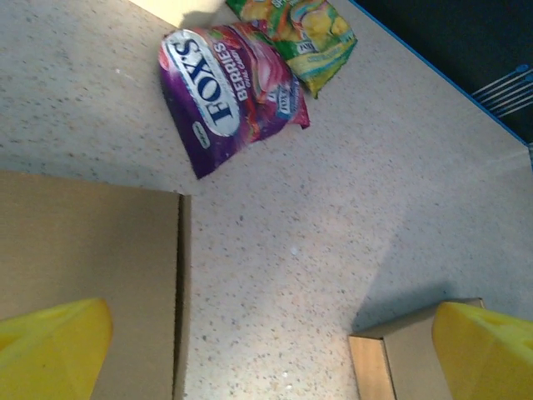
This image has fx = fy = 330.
Question: Which way is the box near 396,367, left or right of the gripper jaws? Return JSON.
Answer: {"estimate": "right"}

Question: How far do the fingertips need to slide left or right to match up with the cardboard near 78,239? Report lengths in inches. Return JSON. Use signs: + is right.
Answer: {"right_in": -4.4}

Question: The cardboard near 78,239: still ahead of the fingertips after they advance 2 in in the direction they face? Return JSON.
Answer: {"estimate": true}

Question: I need the approach-axis distance from the fingertips to the box near 396,367. Report lengths in inches. Return JSON.
Answer: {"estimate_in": 5.1}

